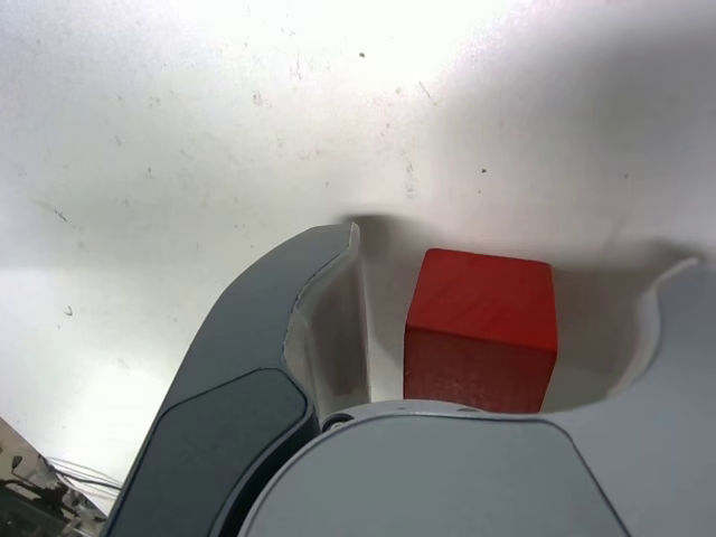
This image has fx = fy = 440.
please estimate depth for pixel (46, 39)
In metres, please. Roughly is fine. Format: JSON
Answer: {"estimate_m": 0.15}
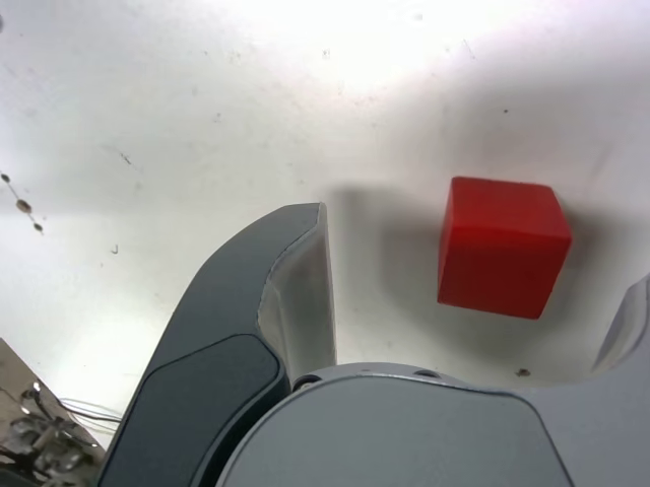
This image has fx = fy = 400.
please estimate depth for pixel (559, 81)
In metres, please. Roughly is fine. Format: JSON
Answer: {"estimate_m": 0.14}
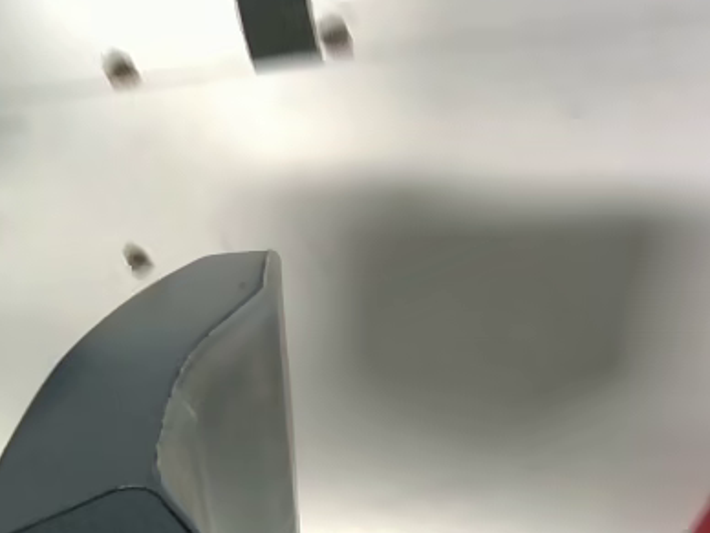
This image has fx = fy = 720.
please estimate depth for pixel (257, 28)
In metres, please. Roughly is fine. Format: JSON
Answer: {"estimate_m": 0.20}
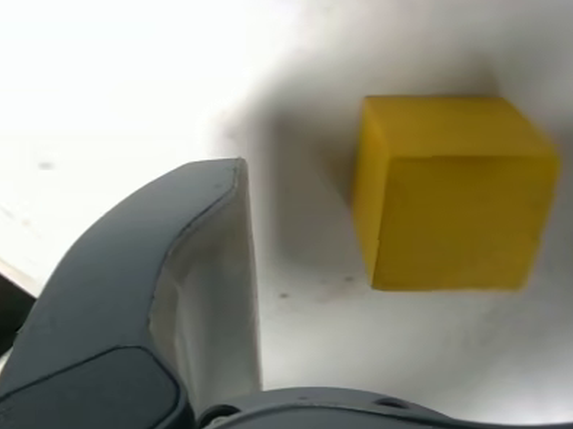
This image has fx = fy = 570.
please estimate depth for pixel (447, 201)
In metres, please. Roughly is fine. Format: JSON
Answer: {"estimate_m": 0.14}
